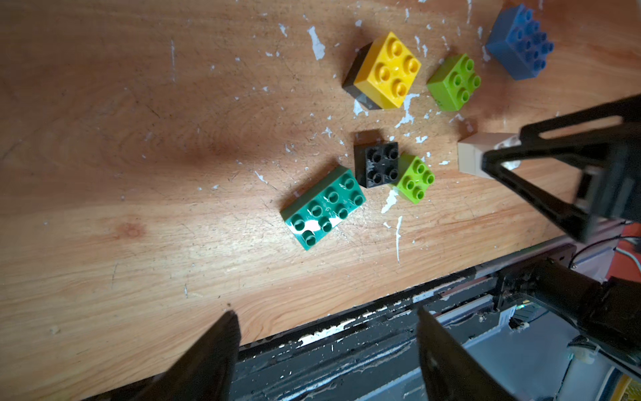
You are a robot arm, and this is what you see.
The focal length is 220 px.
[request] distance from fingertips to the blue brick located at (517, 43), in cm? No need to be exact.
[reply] roughly 28cm
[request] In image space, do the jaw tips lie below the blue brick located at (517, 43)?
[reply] yes
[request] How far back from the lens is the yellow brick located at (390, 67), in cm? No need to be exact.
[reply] roughly 15cm
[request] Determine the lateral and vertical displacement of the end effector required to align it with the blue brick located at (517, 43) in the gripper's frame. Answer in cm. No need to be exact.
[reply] 18cm right and 11cm up
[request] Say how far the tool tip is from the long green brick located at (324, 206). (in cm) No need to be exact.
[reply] roughly 9cm
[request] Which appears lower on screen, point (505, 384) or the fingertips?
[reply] point (505, 384)
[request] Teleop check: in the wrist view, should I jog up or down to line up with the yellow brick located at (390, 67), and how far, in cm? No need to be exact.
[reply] 9cm up
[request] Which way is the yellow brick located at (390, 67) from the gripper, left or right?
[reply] right
